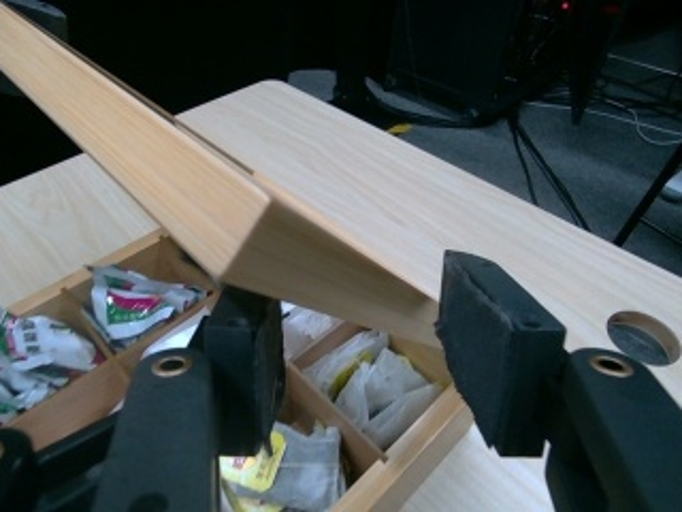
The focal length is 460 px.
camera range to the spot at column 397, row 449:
8.6 in.
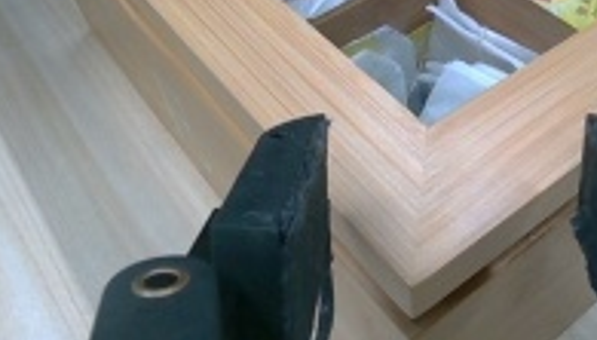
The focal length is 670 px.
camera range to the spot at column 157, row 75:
8.4 in.
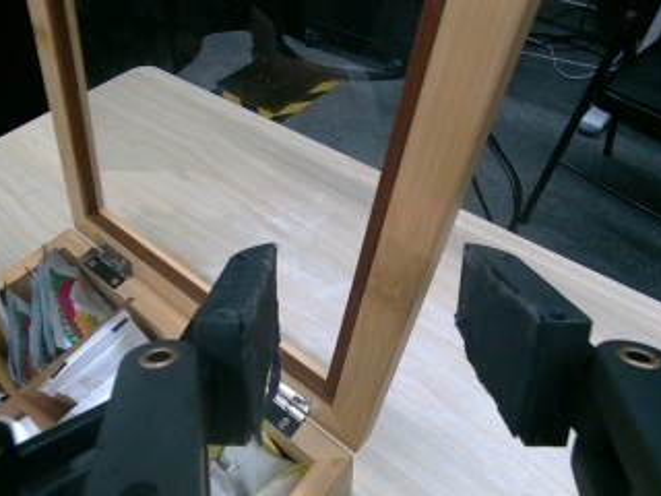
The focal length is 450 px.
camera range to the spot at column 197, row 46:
6.8 in.
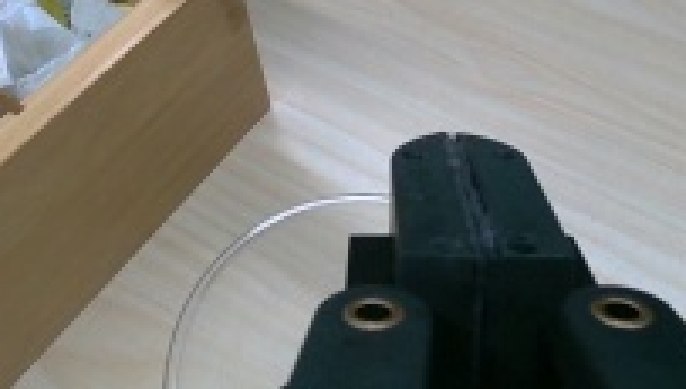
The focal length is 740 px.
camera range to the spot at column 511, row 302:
3.1 in.
